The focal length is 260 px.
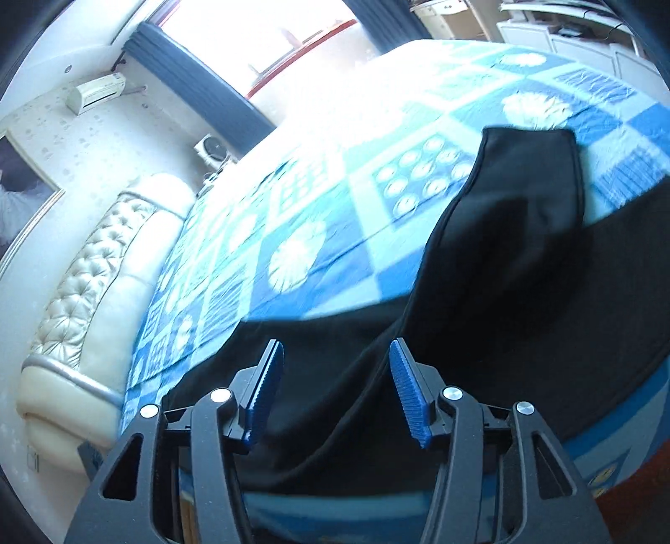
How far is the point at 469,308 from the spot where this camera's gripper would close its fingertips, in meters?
0.115

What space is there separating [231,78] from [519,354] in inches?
134.90

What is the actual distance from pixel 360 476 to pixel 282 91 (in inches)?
127.22

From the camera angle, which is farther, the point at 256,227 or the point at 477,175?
the point at 256,227

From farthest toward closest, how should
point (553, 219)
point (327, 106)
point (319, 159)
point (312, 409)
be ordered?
point (327, 106) > point (319, 159) > point (312, 409) > point (553, 219)

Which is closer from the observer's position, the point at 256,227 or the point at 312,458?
the point at 312,458

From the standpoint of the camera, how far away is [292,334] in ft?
0.981

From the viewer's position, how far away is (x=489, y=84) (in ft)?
1.143

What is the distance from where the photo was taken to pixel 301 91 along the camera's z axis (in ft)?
7.682

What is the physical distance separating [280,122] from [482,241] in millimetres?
3146

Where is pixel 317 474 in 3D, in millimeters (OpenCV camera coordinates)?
(-19, 181, 188)

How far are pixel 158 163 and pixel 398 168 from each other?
8.248ft

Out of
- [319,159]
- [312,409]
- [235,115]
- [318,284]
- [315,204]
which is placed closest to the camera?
[312,409]

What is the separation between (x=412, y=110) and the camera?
1.508 feet

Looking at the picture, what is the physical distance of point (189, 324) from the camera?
22.99 inches

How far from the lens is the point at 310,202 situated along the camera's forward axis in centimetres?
49.4

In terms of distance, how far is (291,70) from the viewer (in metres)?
2.127

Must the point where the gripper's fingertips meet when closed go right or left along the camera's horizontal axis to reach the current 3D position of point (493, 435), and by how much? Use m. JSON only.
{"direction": "right", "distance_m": 0.050}

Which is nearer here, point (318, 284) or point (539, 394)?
point (539, 394)

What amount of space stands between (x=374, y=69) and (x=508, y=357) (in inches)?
52.26

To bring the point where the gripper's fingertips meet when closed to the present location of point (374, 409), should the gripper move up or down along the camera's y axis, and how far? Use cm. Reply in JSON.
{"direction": "down", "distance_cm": 6.9}

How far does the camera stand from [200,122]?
231.9cm

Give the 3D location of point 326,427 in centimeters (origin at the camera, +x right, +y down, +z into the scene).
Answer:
(-1.1, 13.8, 21.2)

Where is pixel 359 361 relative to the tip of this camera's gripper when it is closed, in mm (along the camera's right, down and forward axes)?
(18, 35, 88)

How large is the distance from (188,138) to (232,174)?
1831 millimetres

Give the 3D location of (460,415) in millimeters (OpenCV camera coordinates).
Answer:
(38, 42, 65)

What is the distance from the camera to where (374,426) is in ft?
0.612
